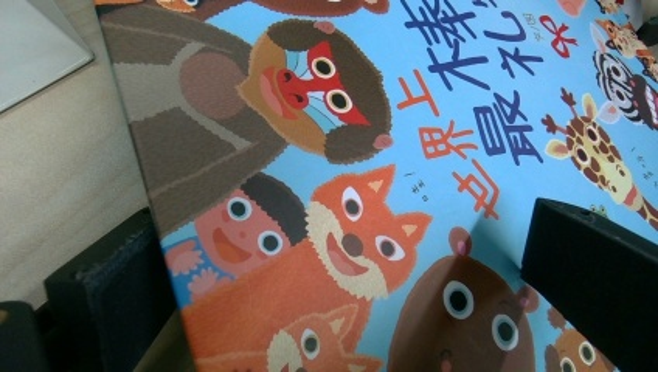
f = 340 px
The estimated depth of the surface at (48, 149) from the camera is 10cm.
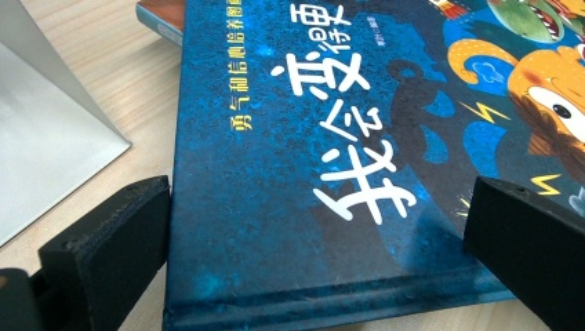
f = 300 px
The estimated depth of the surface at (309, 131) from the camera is 10cm.
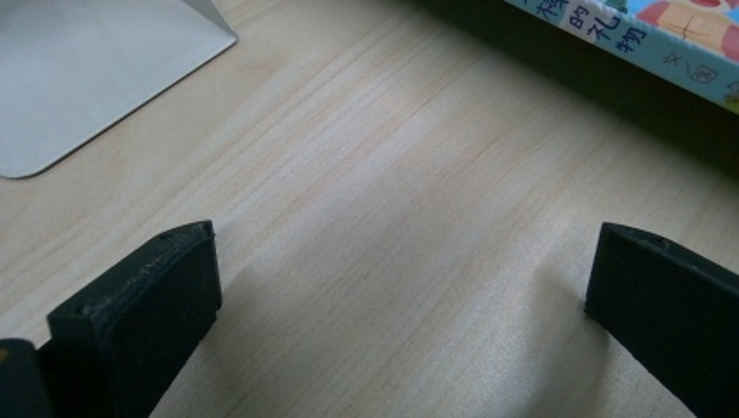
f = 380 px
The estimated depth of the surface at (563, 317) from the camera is 9cm.
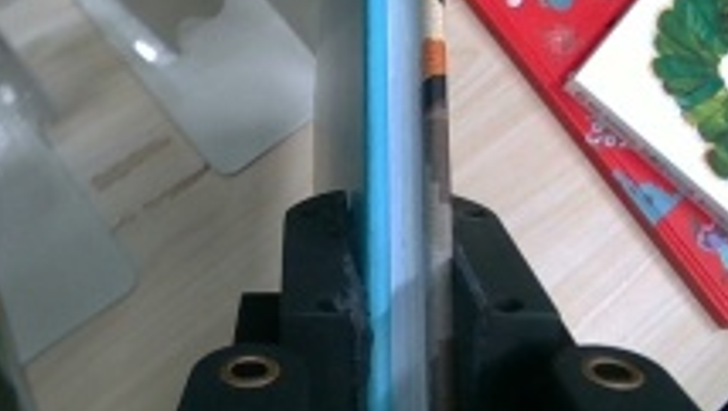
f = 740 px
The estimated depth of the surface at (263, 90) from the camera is 39cm.
